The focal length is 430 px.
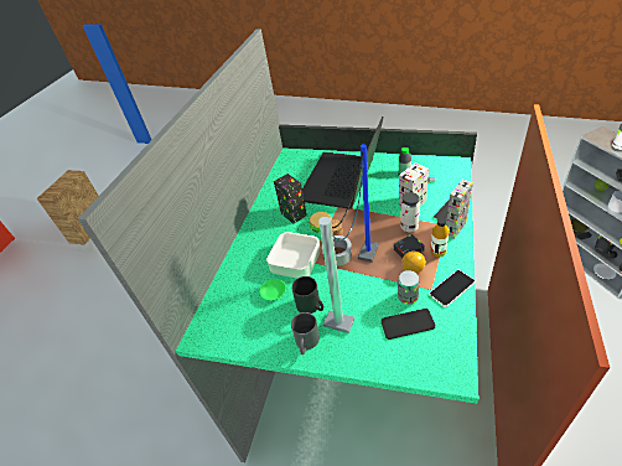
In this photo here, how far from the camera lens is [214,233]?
149.2cm

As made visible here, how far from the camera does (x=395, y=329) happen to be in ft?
4.16

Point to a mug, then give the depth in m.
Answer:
(304, 326), 1.311 m

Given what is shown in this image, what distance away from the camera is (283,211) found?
1.68 meters

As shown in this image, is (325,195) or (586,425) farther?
(586,425)

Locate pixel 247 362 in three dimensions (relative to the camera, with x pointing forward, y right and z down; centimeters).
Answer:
(127.1, -18.3, 37.3)

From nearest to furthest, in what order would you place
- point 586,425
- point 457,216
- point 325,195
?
point 457,216, point 325,195, point 586,425

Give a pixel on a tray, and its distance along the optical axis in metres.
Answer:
(294,254), 1.543 metres

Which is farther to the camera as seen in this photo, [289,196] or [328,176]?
[328,176]

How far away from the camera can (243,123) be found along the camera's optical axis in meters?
1.62

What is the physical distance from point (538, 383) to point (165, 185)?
1.25 metres

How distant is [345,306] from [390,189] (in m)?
0.61

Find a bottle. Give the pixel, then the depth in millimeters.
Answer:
(439, 238), 1388 millimeters

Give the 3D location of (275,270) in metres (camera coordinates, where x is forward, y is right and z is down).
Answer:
(1.480, -0.120, 0.127)

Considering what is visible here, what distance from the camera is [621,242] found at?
7.010 feet

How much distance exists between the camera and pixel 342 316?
4.216ft

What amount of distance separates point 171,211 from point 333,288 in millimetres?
507

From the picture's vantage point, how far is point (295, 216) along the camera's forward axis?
5.403ft

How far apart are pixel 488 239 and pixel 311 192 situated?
1503 mm

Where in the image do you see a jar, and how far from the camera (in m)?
(408, 288), 1.274 m

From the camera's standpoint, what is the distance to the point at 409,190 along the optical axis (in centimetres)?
155.0
